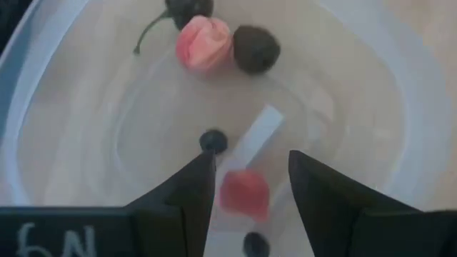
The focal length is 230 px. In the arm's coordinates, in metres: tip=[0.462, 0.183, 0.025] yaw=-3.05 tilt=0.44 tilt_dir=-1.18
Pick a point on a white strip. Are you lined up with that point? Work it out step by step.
White strip: pixel (254, 135)
Going straight down, the gripper lands at: (252, 162)
Gap right in the image ≈ 0.001 m
Gap up in the image ≈ 0.016 m
Image right, in the arm's axes = (cos(yaw), sin(yaw)) = (cos(-3.05), sin(-3.05)) = (-0.996, -0.091)
Image up, in the arm's axes = (-sin(yaw), cos(yaw)) = (0.091, -0.996)
Move = gap right × image right + gap up × image up = 0.001 × (-0.996, -0.091) + 0.016 × (0.091, -0.996) = (0.000, -0.016) m
Target = tip + move = (0.462, 0.183) + (0.000, -0.016) = (0.462, 0.167) m
Distance to move = √(0.000² + (-0.016)²) = 0.016 m
Lined up (within 0.02 m)? 0.016 < 0.02, so yes
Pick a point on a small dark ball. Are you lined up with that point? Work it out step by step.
Small dark ball: pixel (213, 140)
Going straight down, the gripper lands at: (252, 162)
Gap right in the image ≈ -0.023 m
Gap up in the image ≈ 0.013 m
Image right, in the arm's axes = (cos(yaw), sin(yaw)) = (cos(-3.05), sin(-3.05)) = (-0.996, -0.091)
Image up, in the arm's axes = (-sin(yaw), cos(yaw)) = (0.091, -0.996)
Move = gap right × image right + gap up × image up = -0.023 × (-0.996, -0.091) + 0.013 × (0.091, -0.996) = (0.024, -0.011) m
Target = tip + move = (0.462, 0.183) + (0.024, -0.011) = (0.486, 0.172) m
Distance to move = √(0.024² + (-0.011)²) = 0.026 m
Lined up (within 0.02 m)? 0.026 ≥ 0.02, so no
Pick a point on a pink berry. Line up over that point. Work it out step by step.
Pink berry: pixel (205, 43)
Going straight down, the gripper lands at: (252, 162)
Gap right in the image ≈ -0.022 m
Gap up in the image ≈ 0.060 m
Image right, in the arm's axes = (cos(yaw), sin(yaw)) = (cos(-3.05), sin(-3.05)) = (-0.996, -0.091)
Image up, in the arm's axes = (-sin(yaw), cos(yaw)) = (0.091, -0.996)
Move = gap right × image right + gap up × image up = -0.022 × (-0.996, -0.091) + 0.060 × (0.091, -0.996) = (0.027, -0.058) m
Target = tip + move = (0.462, 0.183) + (0.027, -0.058) = (0.489, 0.125) m
Distance to move = √(0.027² + (-0.058)²) = 0.064 m
Lined up to begin with (within 0.02 m)? 0.064 ≥ 0.02, so no
